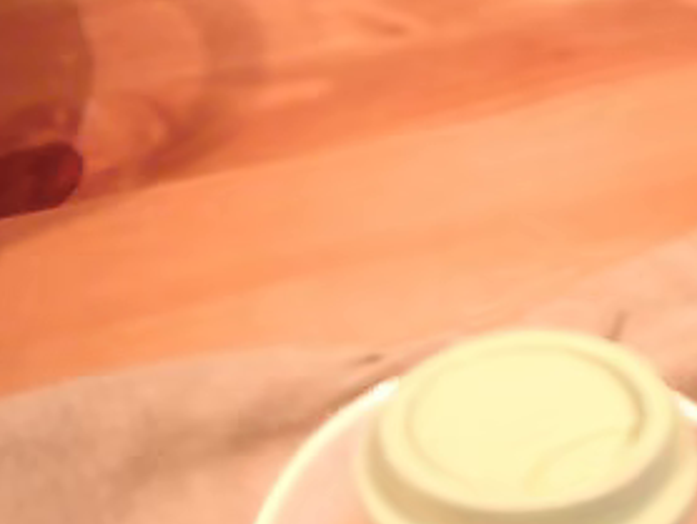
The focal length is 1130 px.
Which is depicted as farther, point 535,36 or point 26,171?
point 535,36

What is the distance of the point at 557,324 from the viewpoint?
281 millimetres

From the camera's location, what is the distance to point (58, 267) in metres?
0.307

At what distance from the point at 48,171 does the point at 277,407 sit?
115 mm

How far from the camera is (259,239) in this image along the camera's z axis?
0.313 meters

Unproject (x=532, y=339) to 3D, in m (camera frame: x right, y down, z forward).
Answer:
(0.021, 0.009, 0.129)

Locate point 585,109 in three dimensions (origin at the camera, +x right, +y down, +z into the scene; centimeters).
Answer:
(7.3, -4.7, 34.6)

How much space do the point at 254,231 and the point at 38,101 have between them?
8.6 cm

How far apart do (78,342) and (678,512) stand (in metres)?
0.208

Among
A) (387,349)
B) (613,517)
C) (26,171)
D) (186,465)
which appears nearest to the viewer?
(613,517)

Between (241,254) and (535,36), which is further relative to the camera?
(535,36)

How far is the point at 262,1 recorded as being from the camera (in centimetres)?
38.8

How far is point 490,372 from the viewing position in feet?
0.408

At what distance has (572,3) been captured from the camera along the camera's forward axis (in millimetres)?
384

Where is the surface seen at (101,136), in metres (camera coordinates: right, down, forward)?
(-0.070, -0.036, 0.343)

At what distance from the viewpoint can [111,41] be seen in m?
0.374

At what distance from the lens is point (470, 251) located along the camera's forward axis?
30.6cm

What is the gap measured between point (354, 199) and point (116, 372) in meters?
0.093

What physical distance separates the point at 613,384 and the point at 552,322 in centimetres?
16.5

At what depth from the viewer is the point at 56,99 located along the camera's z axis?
1.165ft

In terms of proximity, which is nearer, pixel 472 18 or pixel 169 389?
pixel 169 389

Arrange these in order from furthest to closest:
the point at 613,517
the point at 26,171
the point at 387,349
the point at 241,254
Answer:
the point at 26,171 → the point at 241,254 → the point at 387,349 → the point at 613,517

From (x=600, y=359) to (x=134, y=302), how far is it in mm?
194
